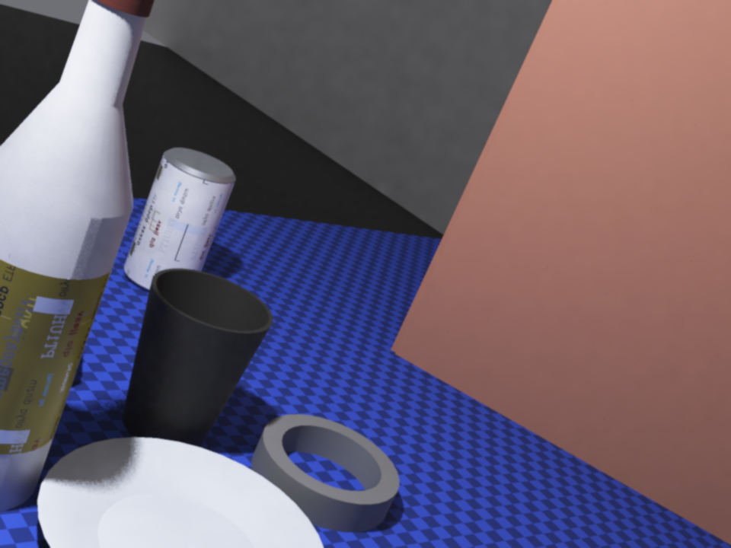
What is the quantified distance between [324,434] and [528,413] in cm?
27.4

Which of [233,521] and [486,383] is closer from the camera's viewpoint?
[233,521]

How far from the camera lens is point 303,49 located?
200.63 inches

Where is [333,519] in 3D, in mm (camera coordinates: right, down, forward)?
(-22, 164, 673)

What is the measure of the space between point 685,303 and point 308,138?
4.280 metres

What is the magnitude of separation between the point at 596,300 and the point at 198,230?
36.1 cm

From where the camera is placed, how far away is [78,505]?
579mm

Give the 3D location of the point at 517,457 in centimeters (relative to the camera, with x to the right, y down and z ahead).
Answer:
(13.4, 16.3, 89.1)

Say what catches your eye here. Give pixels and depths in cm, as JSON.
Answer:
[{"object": "can", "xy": [180, 215], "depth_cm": 86.7}]

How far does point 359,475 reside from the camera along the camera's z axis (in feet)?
2.454

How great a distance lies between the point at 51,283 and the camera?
0.509m

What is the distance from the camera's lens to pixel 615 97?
2.866ft

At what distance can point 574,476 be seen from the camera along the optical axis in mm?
904

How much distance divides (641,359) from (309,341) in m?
0.302

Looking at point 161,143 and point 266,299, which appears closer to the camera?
point 266,299

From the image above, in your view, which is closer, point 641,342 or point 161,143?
point 641,342

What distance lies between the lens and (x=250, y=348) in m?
0.663

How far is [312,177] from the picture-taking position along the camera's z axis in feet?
14.775
